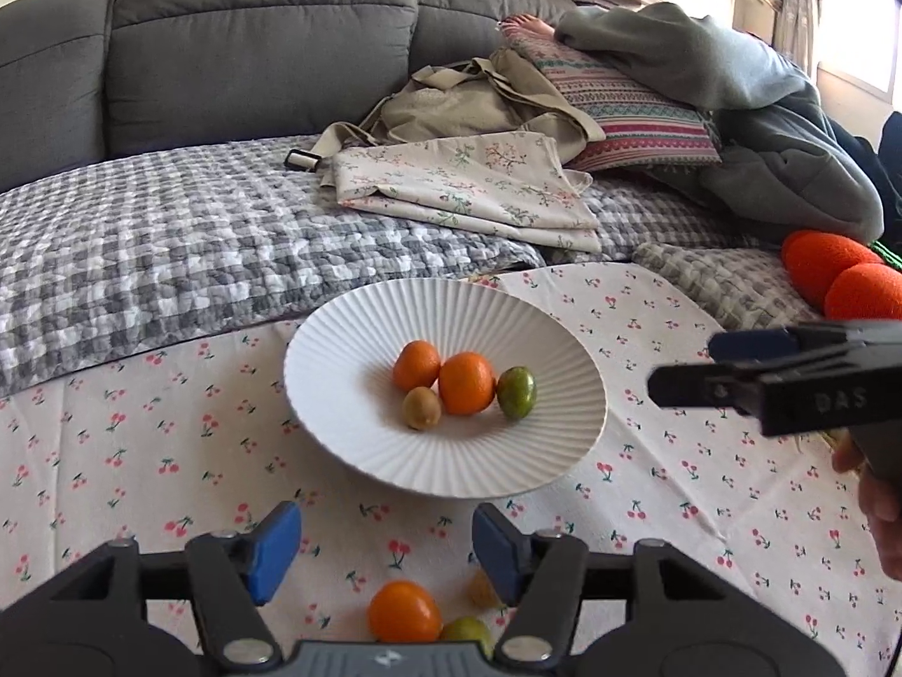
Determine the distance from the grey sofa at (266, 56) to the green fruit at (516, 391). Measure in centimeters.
~74.2 centimeters

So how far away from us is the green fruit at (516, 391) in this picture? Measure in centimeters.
It's 29.9 centimeters away.

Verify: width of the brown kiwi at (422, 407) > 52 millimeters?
no

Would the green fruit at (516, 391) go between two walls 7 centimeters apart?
yes

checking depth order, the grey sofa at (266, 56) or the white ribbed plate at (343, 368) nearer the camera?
I'd say the white ribbed plate.

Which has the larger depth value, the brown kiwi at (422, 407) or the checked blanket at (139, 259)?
The more distant is the checked blanket.

